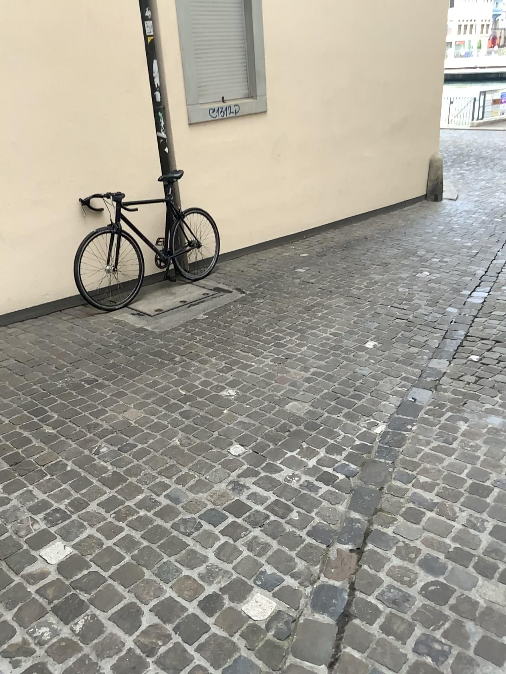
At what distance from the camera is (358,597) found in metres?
1.85

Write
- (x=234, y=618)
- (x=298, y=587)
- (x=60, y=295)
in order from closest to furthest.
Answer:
1. (x=234, y=618)
2. (x=298, y=587)
3. (x=60, y=295)

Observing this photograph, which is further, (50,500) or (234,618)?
(50,500)

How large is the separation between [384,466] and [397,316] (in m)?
1.98

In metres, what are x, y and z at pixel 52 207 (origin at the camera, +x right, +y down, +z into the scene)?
(-1.54, -0.94, 4.35)

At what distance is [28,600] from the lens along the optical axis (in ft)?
6.12

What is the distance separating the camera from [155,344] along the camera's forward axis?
392 centimetres

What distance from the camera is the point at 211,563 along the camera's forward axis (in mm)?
2002

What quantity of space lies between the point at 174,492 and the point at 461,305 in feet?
9.92

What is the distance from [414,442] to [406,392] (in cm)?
54

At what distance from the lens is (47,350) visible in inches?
151

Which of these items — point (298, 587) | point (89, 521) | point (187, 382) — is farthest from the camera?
point (187, 382)

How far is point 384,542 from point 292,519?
36 cm

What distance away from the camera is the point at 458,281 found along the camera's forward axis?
5.00 m

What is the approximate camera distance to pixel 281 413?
3.01m

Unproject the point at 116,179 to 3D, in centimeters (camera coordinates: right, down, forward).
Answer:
(-115, -127, 473)

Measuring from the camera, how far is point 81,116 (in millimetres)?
4359

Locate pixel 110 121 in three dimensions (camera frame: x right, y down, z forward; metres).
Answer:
(-1.15, -1.70, 4.57)

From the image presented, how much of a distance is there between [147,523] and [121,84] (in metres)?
3.69

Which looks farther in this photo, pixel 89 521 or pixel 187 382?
pixel 187 382

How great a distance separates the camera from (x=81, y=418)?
2973mm

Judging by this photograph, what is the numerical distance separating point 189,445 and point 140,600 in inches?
37.5

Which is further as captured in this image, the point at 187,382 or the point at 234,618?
the point at 187,382
